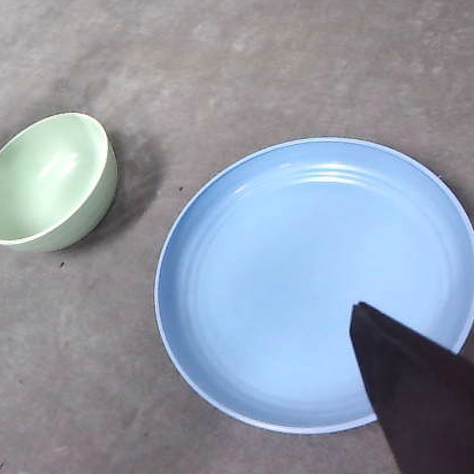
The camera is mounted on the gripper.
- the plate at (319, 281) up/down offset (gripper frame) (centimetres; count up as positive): -10.4
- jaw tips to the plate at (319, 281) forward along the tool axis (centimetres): 19.3
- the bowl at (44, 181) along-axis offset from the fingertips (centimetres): 37.8
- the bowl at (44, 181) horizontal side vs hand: left
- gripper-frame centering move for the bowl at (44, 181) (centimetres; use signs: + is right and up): -12.5, -9.9
